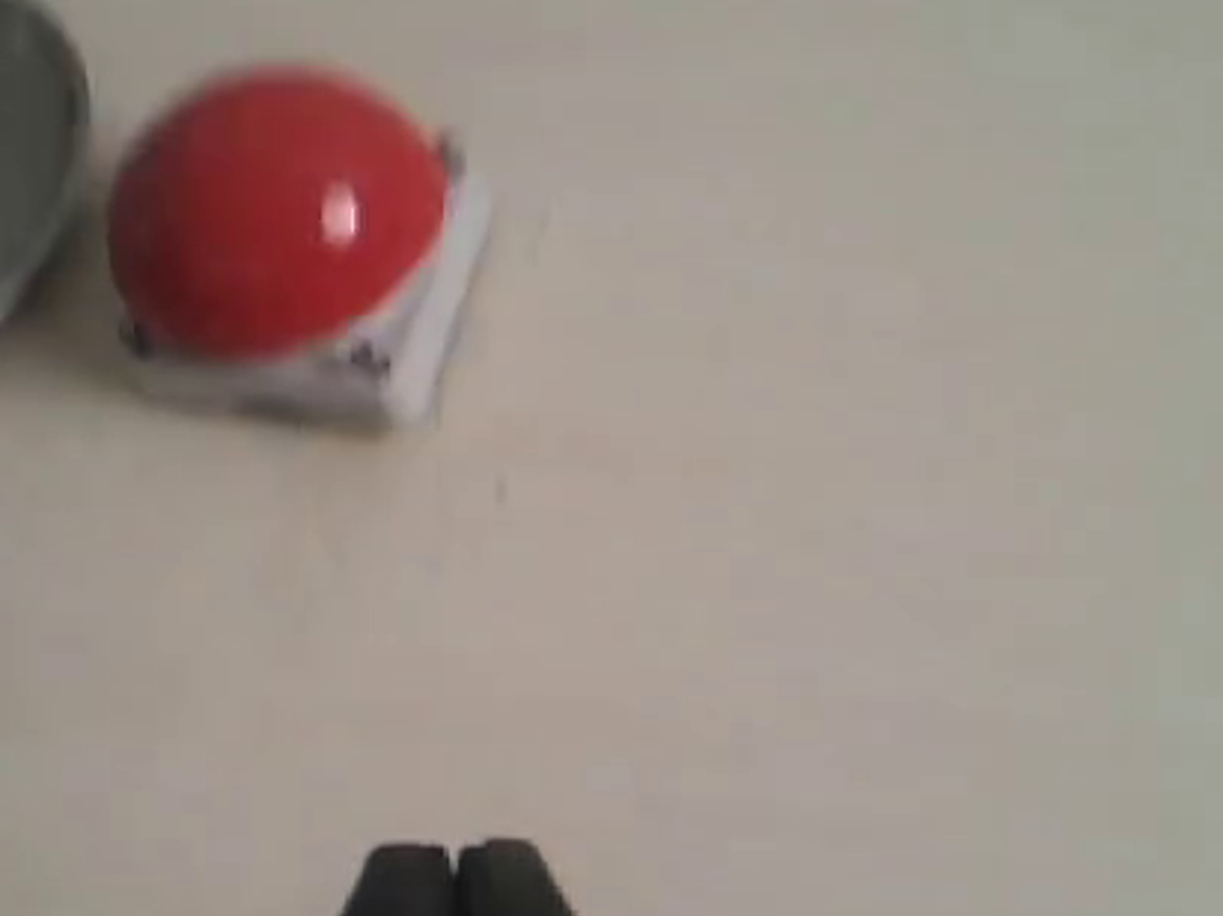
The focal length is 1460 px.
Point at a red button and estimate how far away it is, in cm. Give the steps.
Position in the image: (281, 197)
Endpoints: (150, 330), (382, 99)
Apparent span = sqrt((382 - 150)^2 + (330 - 99)^2) = 327 px
Actual span ≈ 8.2 cm
Distance from the camera = focal length * actual span / apparent span = 1460 * 8.2 / 327 = 36.6 cm
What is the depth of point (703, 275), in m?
0.39
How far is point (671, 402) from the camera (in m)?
0.37
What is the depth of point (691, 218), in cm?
39.6
